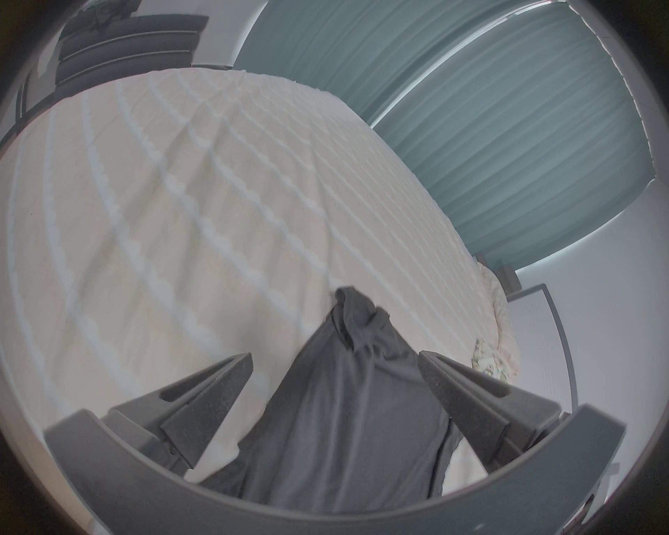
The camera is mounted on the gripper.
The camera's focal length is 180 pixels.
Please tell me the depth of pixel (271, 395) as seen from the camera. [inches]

Approximately 5.5 in

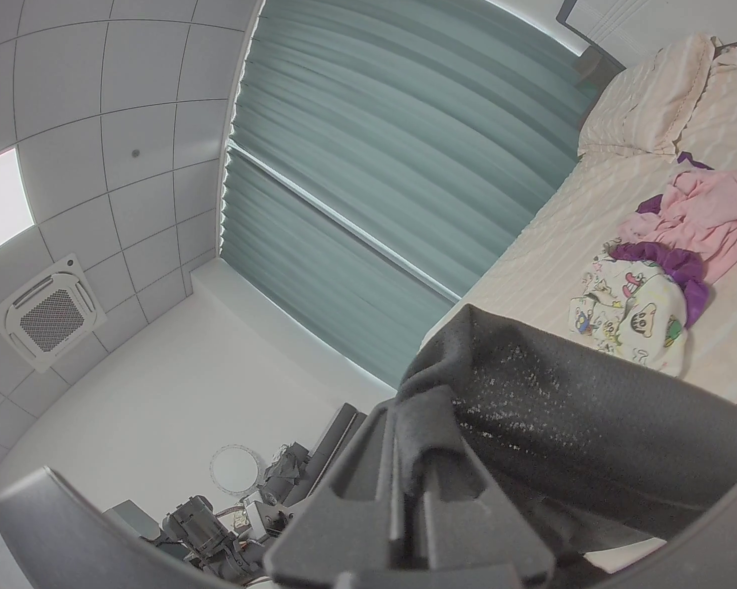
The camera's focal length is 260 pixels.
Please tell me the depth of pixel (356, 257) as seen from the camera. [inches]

Approximately 86.3 in

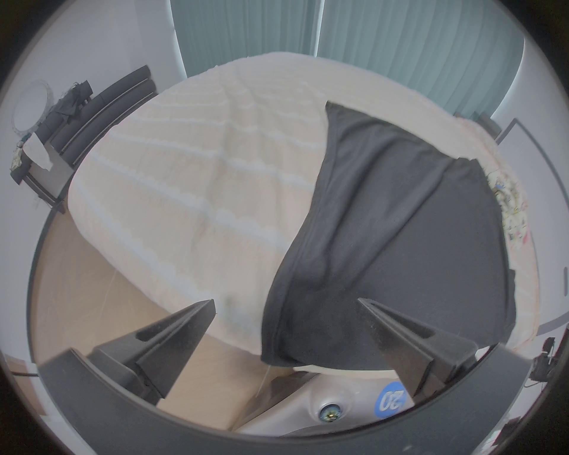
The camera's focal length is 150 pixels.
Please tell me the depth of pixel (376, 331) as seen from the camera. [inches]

Approximately 2.5 in

